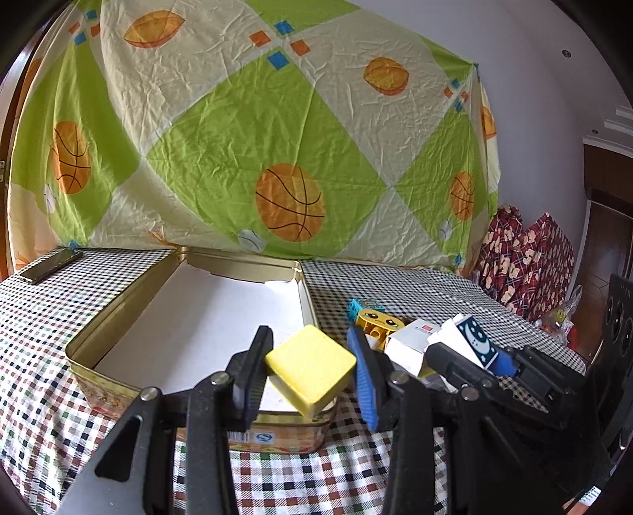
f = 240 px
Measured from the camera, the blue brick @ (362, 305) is 317 mm away.
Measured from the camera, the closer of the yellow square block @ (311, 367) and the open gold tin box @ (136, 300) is the yellow square block.
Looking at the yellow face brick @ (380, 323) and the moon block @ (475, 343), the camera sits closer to the moon block.
